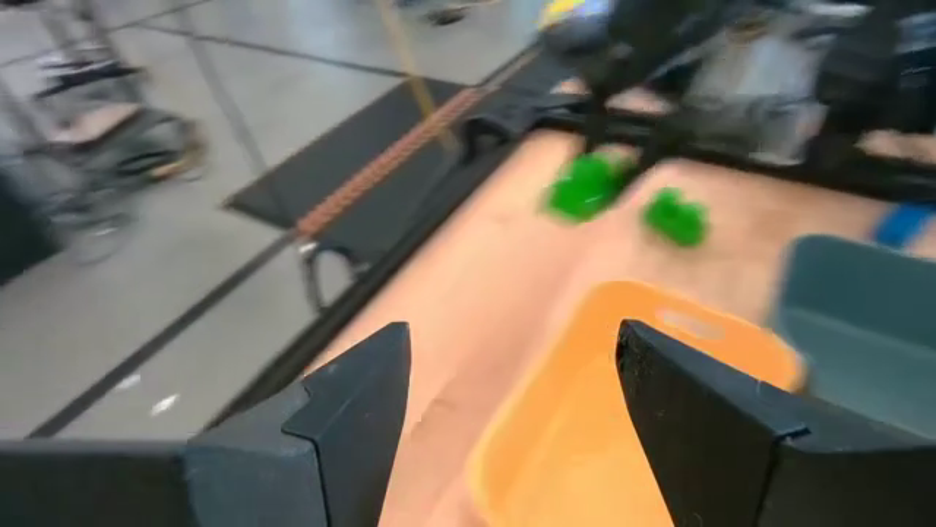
Question for the scene: gripper goes 70 centimetres ahead in its facing direction — is the green block at 674,217 still beyond it? no
